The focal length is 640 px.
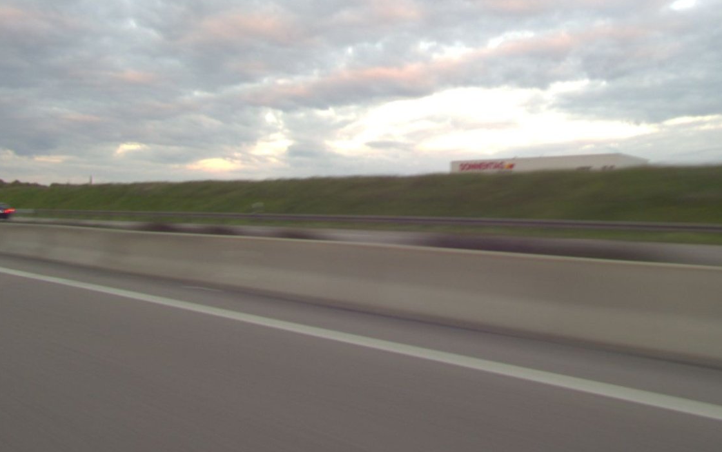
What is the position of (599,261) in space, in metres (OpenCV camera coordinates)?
(2.35, 0.34, 6.23)

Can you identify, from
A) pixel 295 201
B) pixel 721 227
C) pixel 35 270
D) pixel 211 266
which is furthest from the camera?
pixel 295 201

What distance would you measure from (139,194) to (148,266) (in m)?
54.9

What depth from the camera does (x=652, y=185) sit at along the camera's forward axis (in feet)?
98.3

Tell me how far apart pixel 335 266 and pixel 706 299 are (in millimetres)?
4755

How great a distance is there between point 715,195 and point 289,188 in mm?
30801

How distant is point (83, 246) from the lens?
47.8 feet

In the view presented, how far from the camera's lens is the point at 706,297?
555 cm

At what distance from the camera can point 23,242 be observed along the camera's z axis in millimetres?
17168

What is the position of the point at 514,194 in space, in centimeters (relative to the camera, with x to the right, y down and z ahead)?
(848, -167, 3488)

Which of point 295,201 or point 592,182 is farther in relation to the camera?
point 295,201

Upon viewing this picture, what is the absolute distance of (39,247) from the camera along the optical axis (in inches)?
639

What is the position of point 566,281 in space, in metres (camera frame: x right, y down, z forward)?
(2.10, 0.55, 6.47)

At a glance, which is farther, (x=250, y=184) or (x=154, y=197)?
(x=154, y=197)

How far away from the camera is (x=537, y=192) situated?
1348 inches

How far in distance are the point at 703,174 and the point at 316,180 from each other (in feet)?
95.5

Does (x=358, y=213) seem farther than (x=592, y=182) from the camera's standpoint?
Yes

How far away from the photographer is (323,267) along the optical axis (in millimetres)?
9066

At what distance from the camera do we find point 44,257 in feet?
51.4

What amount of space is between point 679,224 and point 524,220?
6.24 m

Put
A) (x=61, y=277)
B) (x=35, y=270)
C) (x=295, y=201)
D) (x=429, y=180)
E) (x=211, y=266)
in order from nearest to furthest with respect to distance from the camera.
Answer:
(x=211, y=266), (x=61, y=277), (x=35, y=270), (x=429, y=180), (x=295, y=201)

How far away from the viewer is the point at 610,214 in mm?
29869

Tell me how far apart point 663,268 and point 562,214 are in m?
26.8
